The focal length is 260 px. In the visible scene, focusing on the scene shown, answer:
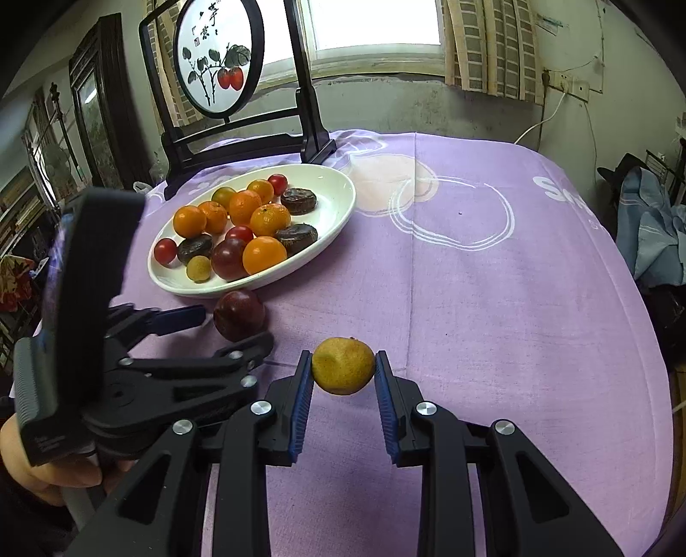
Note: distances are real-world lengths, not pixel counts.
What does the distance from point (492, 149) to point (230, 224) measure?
17.69 inches

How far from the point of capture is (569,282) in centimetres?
18.2

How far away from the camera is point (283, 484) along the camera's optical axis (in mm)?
125

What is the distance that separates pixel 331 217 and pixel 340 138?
0.30 metres

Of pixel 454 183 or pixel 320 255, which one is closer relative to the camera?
pixel 320 255

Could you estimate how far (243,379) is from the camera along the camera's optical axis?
11.4cm

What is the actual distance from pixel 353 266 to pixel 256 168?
13.46 inches

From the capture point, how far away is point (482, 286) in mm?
197

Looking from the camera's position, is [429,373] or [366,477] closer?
[366,477]

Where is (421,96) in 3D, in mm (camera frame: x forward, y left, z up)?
(744, -284, 719)

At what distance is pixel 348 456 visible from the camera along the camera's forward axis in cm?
13.5

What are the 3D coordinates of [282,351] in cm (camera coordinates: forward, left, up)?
(19.1, 4.6, -4.4)

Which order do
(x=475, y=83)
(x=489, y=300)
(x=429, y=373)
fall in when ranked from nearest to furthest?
(x=429, y=373) → (x=489, y=300) → (x=475, y=83)

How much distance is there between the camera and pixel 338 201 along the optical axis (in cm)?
29.5

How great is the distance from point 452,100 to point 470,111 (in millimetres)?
79

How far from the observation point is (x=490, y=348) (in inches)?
6.40

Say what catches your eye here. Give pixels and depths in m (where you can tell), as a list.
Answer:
- round painted screen [218,59]
- plate [330,193]: 0.311 m
- small yellow fruit [343,365]: 0.105 m
- purple cloth [492,278]: 0.200 m

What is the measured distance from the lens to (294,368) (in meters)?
0.18
